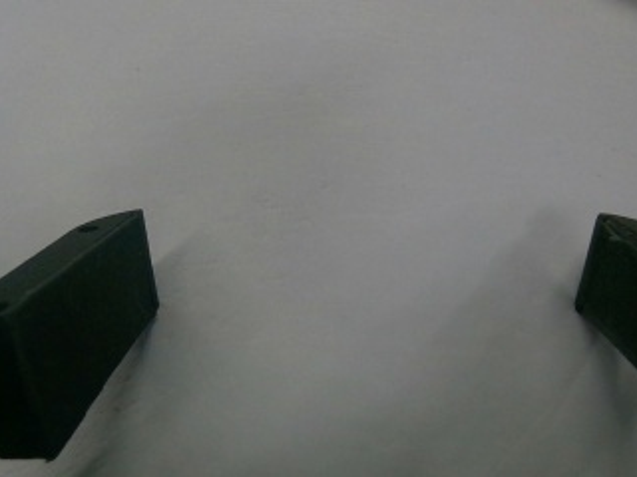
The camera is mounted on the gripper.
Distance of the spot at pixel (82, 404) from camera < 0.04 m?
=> no
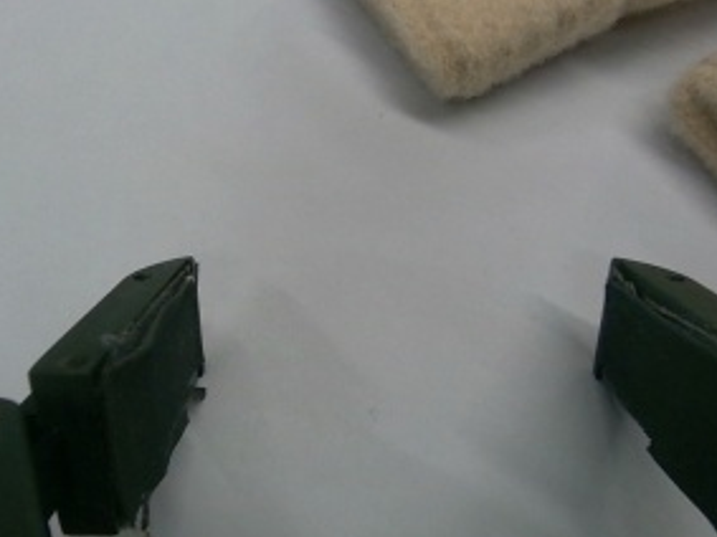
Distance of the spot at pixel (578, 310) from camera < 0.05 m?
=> no
